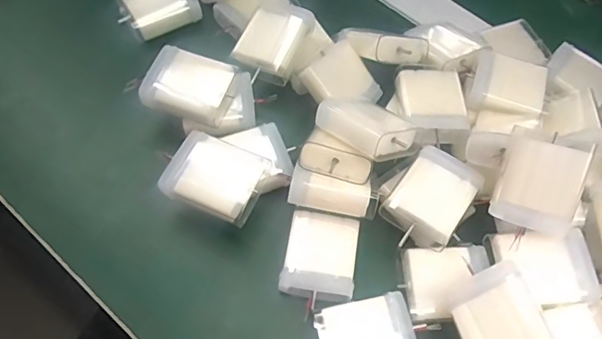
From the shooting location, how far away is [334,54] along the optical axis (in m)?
0.327

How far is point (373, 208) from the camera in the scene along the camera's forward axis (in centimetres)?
28.9

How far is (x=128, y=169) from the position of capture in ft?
1.054

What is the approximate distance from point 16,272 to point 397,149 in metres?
1.175

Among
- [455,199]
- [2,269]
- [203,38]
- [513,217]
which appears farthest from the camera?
[2,269]

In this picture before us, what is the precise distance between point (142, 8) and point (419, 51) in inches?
7.88

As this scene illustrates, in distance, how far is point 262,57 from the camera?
33.3 centimetres

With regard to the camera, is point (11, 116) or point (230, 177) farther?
point (11, 116)

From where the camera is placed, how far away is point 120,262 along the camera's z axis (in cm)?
30.3

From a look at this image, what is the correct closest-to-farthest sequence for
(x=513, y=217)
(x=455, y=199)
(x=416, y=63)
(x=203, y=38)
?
(x=513, y=217)
(x=455, y=199)
(x=416, y=63)
(x=203, y=38)

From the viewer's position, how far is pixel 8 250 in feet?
3.705

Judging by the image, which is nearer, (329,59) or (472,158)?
(472,158)

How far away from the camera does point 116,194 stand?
318 mm

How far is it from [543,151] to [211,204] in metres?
0.181

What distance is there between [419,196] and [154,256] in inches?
6.52

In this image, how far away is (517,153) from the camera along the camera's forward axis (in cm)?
26.1

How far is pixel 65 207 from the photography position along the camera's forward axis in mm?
311

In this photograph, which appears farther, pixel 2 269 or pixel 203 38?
pixel 2 269

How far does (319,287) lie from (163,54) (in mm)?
172

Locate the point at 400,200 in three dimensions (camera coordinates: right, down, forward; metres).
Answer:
(0.059, 0.018, 0.292)

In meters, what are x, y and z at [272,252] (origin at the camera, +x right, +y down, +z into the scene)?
(-0.017, 0.050, 0.302)

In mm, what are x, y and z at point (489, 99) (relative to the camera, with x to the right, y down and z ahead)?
(122, -45, 319)

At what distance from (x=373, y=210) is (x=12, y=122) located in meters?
0.259
